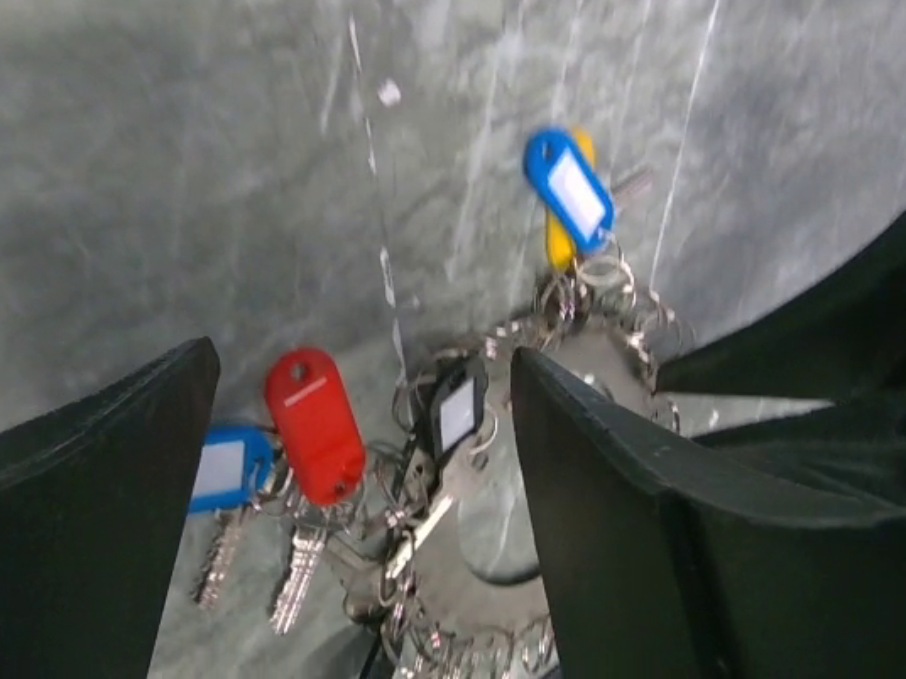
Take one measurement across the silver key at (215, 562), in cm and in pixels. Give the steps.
Physical size ≈ 2.9 cm
Edge pixels: (199, 605), (237, 508)
Size in pixels = sqrt((237 - 199)^2 + (605 - 508)^2) = 104 px
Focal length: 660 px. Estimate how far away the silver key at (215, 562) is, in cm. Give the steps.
Distance = focal length * physical size / size in pixels = 660 * 2.9 / 104 = 18.4 cm
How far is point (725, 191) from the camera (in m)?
0.28
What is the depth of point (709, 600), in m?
0.06
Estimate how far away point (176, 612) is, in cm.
17.7
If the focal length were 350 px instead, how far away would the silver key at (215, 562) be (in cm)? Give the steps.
Distance = focal length * physical size / size in pixels = 350 * 2.9 / 104 = 9.8 cm
